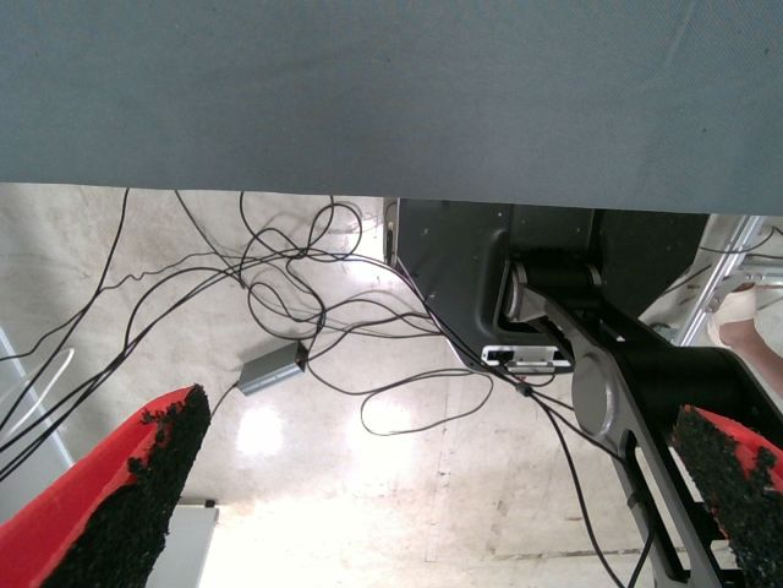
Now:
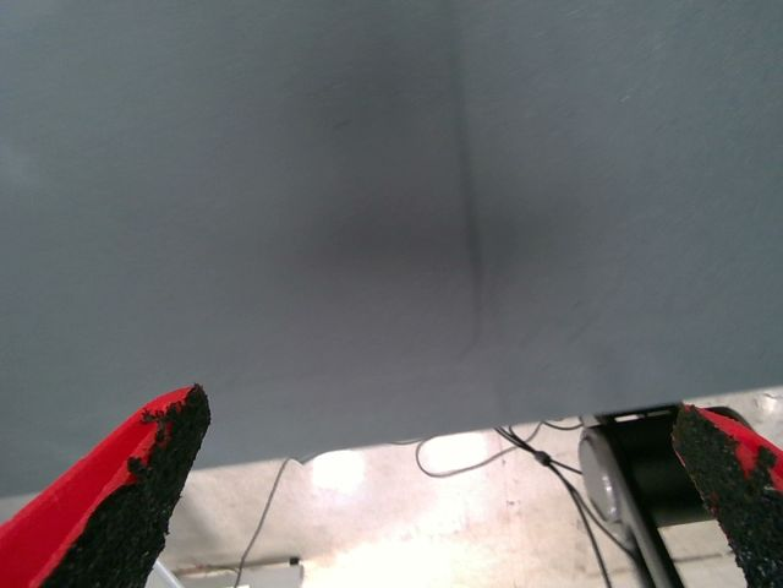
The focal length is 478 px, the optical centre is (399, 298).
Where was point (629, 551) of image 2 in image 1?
[620, 459]
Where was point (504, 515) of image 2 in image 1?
[432, 485]
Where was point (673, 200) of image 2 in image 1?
out of view
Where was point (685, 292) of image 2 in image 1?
out of view
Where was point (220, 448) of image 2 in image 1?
[338, 158]
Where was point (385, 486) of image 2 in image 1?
[323, 437]
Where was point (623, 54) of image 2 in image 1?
out of view
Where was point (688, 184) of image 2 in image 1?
out of view
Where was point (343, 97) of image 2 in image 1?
out of view
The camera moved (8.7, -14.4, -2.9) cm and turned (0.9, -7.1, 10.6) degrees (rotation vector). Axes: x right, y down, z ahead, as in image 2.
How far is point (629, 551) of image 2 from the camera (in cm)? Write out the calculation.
Same point in image 1: (620, 459)
Lens distortion: small
Corrected for the turn = (620, 459) rotated by (-0.9, 7.1, -10.6) degrees = (727, 427)
Disparity in y = 427 - 551 = -124 px
Pixels from centre = 427 - 298 = 129 px
Depth = (focal length * move down - pixels from centre * move ahead) / disparity = (478 * (-14.4) - 129 * (-2.9)) / (-124) = (-6883.2 - (-374.1)) / (-124) = -6509.1 / (-124) = 52.5 cm
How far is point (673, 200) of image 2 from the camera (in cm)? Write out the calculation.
Same point in image 1: out of view, so can't triangulate
Depth by eye ≈ 19.5 cm
